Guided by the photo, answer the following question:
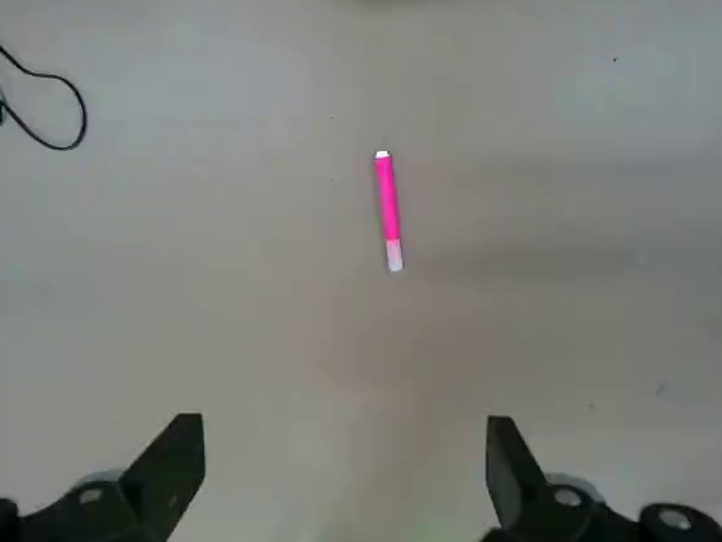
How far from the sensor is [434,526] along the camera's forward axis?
66.5cm

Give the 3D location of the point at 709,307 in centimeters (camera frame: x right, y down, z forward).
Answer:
(41.4, 4.4, 56.9)

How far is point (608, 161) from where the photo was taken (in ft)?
1.723

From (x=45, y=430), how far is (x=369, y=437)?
0.416 metres

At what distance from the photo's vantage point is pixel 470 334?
58.5 centimetres

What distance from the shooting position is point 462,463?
2.088 feet

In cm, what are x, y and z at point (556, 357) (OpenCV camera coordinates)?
(23.7, 10.5, 59.1)

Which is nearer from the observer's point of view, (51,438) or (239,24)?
(239,24)

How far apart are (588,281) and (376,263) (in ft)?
0.810

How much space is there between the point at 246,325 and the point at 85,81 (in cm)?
31.4

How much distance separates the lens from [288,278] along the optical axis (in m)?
0.572

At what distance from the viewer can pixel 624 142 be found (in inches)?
20.45

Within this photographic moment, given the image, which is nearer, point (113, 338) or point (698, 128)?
point (698, 128)

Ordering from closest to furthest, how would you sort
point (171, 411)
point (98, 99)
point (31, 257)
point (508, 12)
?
1. point (508, 12)
2. point (98, 99)
3. point (31, 257)
4. point (171, 411)

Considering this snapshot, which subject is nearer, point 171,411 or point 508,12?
point 508,12

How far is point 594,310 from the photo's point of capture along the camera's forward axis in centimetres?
57.3

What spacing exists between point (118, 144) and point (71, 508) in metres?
0.519

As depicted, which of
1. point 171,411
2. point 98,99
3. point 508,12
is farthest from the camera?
point 171,411

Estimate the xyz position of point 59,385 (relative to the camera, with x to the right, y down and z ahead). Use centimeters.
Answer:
(-37.5, 14.2, 61.9)

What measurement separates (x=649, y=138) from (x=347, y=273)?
0.361 m

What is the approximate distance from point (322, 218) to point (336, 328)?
132 millimetres

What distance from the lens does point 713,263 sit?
55.4 cm

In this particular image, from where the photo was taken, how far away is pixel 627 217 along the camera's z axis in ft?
1.777
